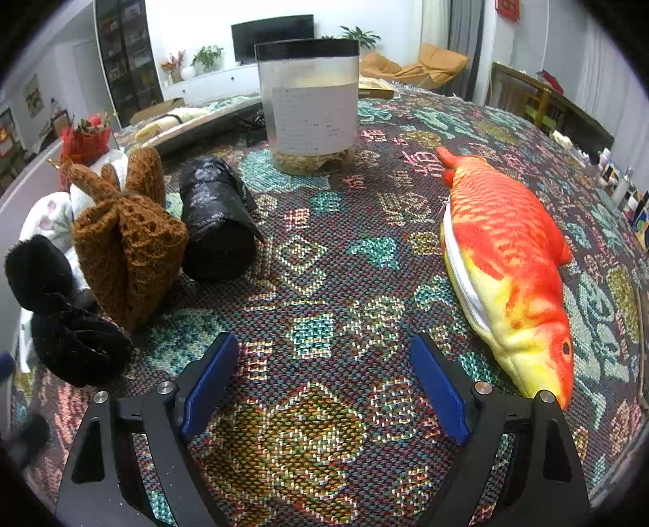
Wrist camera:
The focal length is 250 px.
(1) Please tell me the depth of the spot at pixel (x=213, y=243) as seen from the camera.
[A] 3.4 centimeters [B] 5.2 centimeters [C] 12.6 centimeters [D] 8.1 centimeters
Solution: [C]
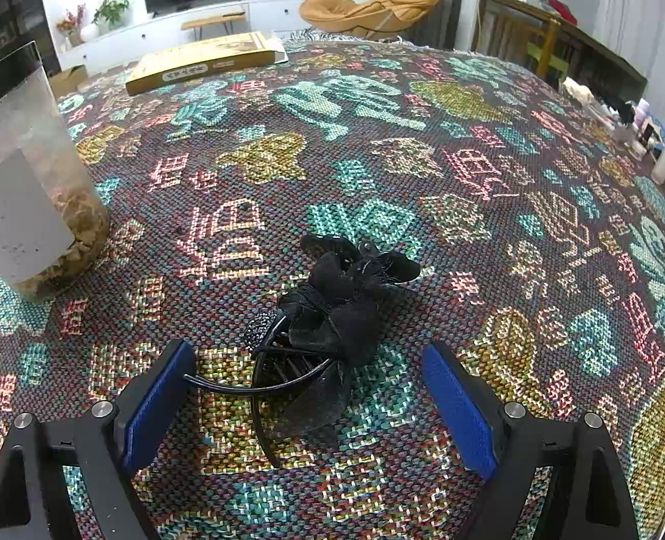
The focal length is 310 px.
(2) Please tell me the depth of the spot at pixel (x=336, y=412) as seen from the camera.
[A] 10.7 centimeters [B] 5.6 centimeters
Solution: [A]
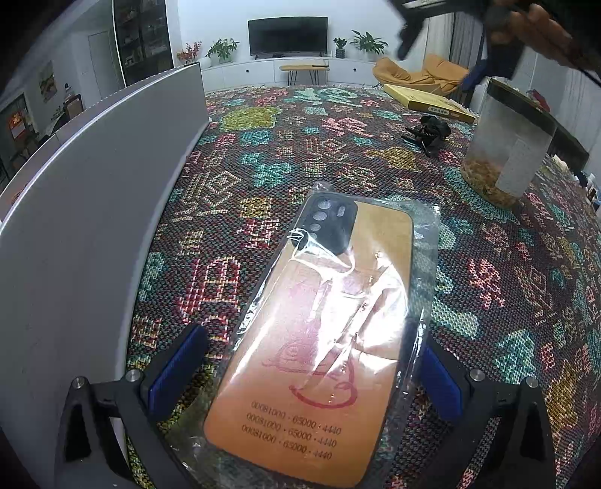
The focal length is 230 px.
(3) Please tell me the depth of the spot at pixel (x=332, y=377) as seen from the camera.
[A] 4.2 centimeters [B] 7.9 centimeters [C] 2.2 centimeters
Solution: [B]
